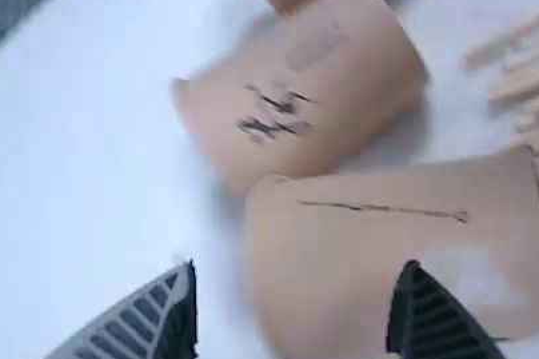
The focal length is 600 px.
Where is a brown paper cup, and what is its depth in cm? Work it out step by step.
Pixel: (295, 99)
Edges: (206, 153), (403, 33)
Size in the image = √((403 − 206)² + (153 − 33)²) = 231 px
Actual size ≈ 8.1 cm
Depth = focal length × actual size ÷ size in the image = 600 × 8.1 ÷ 231 = 21.0 cm
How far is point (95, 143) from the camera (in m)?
0.402
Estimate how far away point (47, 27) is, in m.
0.504
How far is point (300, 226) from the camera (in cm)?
18.3
